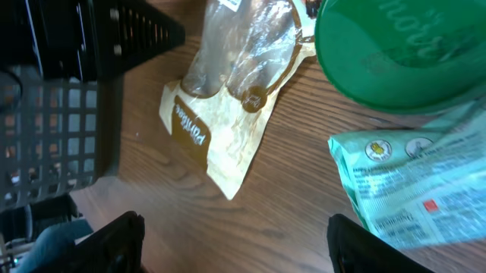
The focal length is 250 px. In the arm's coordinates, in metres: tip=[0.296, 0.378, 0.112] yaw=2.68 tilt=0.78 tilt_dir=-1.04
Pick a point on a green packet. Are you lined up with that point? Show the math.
Green packet: pixel (411, 170)
Where the gripper would land if it went straight down: (341, 178)
Gap right in the picture ≈ 0.047 m
Gap up in the picture ≈ 0.017 m
Picture right, in the arm's axes = (cos(yaw), sin(yaw)) = (cos(2.68), sin(2.68)) = (-0.895, 0.445)
Picture up, in the arm's axes = (-sin(yaw), cos(yaw)) = (-0.445, -0.895)
Move = gap right × picture right + gap up × picture up = 0.047 × (-0.895, 0.445) + 0.017 × (-0.445, -0.895) = (-0.050, 0.006) m
Target = tip + move = (0.296, 0.378) + (-0.050, 0.006) = (0.246, 0.384) m
Length of the move = √((-0.050)² + 0.006²) = 0.050 m
Lined up (within 0.02 m)? 0.050 ≥ 0.02, so no
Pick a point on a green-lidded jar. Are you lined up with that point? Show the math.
Green-lidded jar: pixel (400, 48)
Where the gripper would land if it went straight down: (341, 178)
Gap right in the picture ≈ 0.047 m
Gap up in the picture ≈ 0.067 m
Picture right, in the arm's axes = (cos(yaw), sin(yaw)) = (cos(2.68), sin(2.68)) = (-0.895, 0.445)
Picture up, in the arm's axes = (-sin(yaw), cos(yaw)) = (-0.445, -0.895)
Move = gap right × picture right + gap up × picture up = 0.047 × (-0.895, 0.445) + 0.067 × (-0.445, -0.895) = (-0.072, -0.039) m
Target = tip + move = (0.296, 0.378) + (-0.072, -0.039) = (0.224, 0.339) m
Length of the move = √((-0.072)² + (-0.039)²) = 0.082 m
Lined up (within 0.02 m)? 0.082 ≥ 0.02, so no
